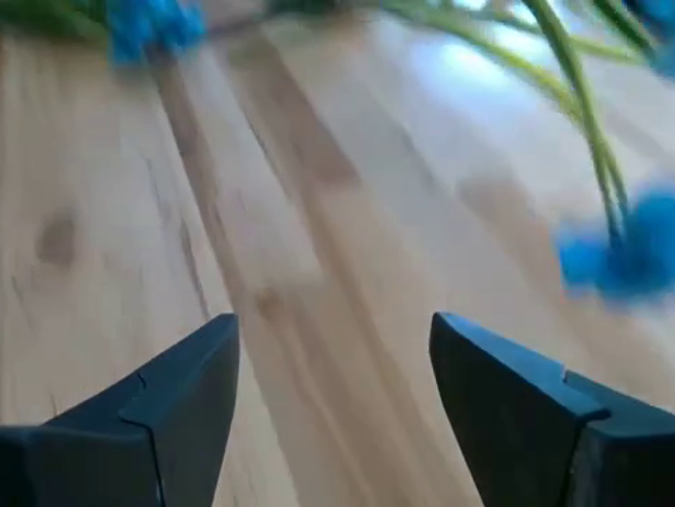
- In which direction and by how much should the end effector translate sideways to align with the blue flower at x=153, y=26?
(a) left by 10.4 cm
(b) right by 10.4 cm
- (a) left by 10.4 cm
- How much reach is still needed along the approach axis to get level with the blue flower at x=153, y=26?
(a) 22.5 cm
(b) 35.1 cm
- (a) 22.5 cm
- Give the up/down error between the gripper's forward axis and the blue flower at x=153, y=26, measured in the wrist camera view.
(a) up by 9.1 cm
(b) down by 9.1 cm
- (a) up by 9.1 cm
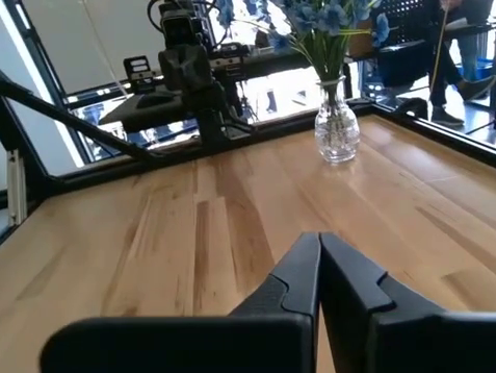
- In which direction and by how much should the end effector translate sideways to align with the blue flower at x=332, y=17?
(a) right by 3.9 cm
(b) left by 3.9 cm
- (a) right by 3.9 cm
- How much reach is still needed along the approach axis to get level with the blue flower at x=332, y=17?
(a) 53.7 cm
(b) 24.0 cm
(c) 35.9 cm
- (c) 35.9 cm
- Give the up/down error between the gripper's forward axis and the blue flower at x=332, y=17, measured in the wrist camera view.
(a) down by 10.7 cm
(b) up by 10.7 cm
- (b) up by 10.7 cm
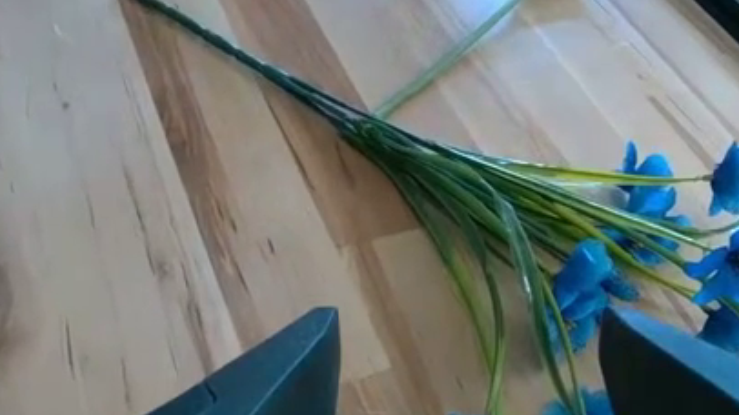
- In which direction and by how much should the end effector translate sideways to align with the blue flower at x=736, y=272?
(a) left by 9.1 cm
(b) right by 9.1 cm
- (b) right by 9.1 cm
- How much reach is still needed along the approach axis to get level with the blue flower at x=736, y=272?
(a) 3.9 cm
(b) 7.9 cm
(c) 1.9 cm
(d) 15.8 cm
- (b) 7.9 cm
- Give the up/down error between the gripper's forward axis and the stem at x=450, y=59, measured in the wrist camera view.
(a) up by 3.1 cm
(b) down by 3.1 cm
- (a) up by 3.1 cm
